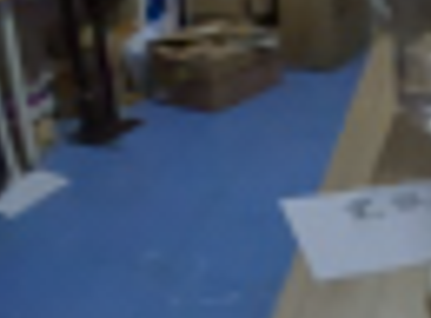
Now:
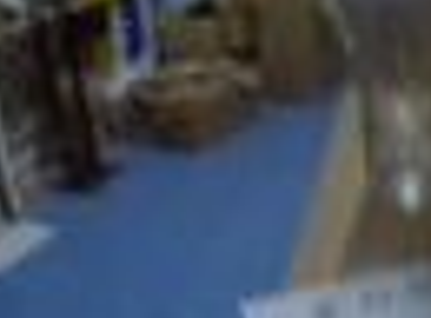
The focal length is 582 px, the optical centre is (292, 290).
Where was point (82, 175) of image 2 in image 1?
[99, 129]
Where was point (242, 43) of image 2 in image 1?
[263, 8]
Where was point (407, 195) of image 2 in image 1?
out of view
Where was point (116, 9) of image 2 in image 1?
out of view
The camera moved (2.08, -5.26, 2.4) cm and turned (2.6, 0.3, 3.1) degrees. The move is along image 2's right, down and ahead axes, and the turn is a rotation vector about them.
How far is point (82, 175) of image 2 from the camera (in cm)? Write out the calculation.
In image 1: (99, 129)
Lens distortion: too large to triangulate
Depth by eye ≈ 230.3 cm
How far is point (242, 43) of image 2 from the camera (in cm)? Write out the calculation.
In image 1: (263, 8)
Lens distortion: too large to triangulate
Depth by eye ≈ 296.1 cm
